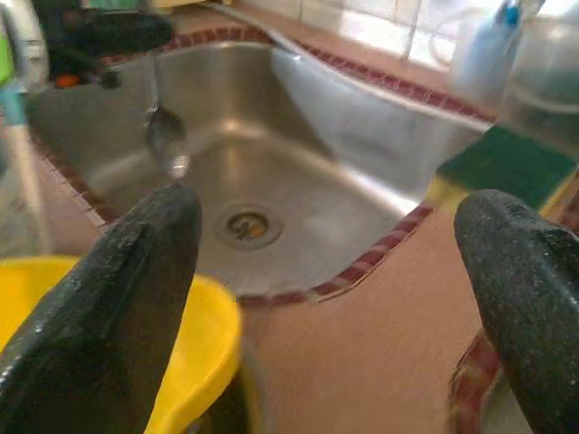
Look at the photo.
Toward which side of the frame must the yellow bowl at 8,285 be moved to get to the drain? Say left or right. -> right
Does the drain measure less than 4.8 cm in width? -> no
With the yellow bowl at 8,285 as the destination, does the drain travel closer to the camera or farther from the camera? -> closer
